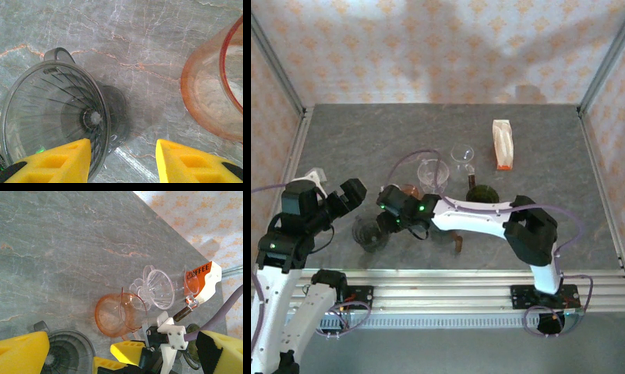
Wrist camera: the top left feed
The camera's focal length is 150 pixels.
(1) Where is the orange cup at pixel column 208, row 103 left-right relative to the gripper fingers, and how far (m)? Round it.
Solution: Right: 0.09 metres
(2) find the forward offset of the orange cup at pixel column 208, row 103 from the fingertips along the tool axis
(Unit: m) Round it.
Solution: Approx. 0.07 metres
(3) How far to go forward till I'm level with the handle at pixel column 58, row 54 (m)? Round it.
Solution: Approx. 0.07 metres
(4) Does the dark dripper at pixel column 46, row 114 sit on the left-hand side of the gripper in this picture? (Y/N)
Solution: Y
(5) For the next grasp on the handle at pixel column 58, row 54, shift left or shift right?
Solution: Left
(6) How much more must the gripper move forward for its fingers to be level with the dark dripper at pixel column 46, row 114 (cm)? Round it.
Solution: Approx. 6 centimetres
